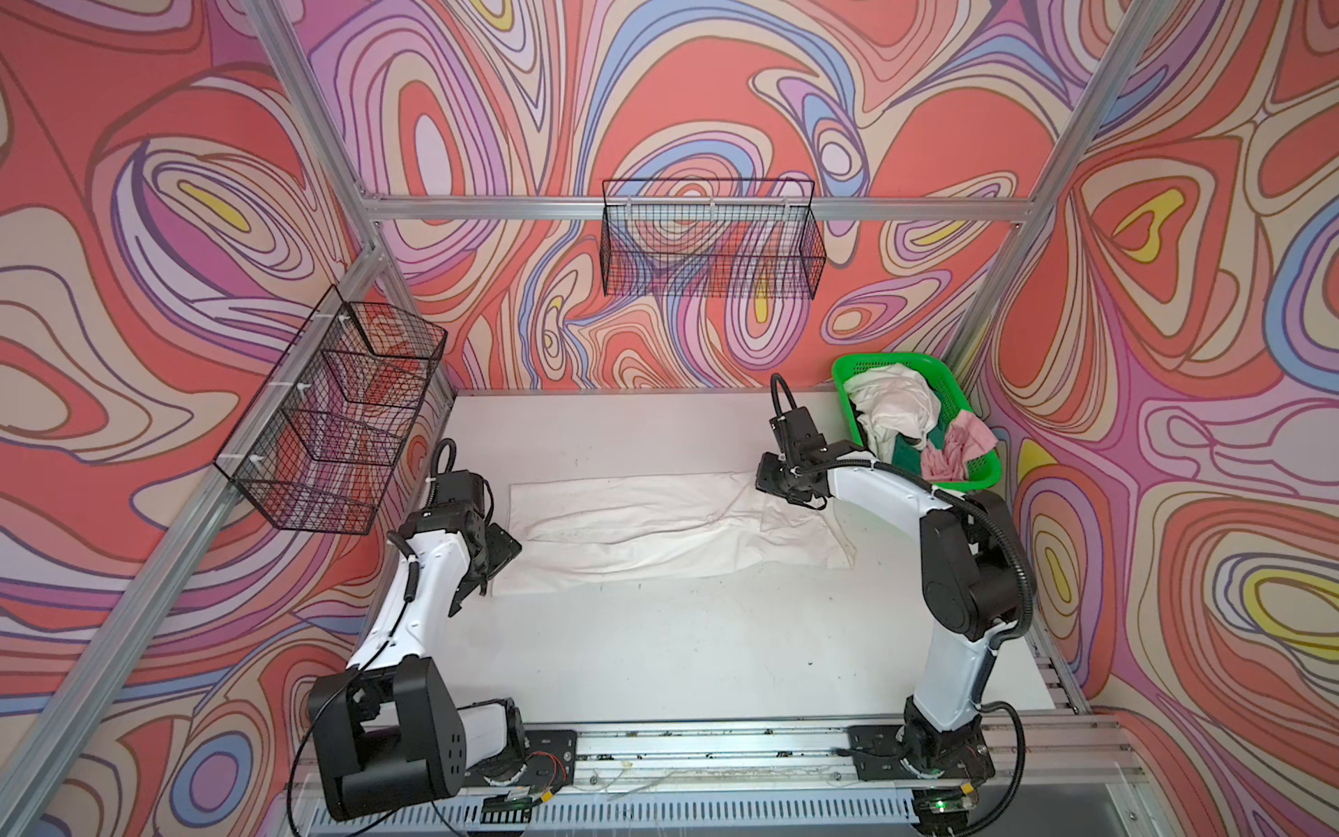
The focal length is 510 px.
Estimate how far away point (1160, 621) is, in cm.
70.2
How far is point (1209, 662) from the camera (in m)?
0.638
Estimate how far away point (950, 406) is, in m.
1.125
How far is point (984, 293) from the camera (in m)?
1.070
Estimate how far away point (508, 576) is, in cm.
92.0
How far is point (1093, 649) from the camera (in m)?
0.826
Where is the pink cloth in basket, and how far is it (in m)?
(966, 437), 1.038 m
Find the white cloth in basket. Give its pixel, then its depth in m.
(888, 401), 1.064 m
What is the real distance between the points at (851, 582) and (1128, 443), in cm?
46.3
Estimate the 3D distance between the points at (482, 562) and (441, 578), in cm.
19.6
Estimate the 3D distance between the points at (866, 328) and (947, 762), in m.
0.839
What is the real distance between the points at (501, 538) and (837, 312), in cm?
83.8
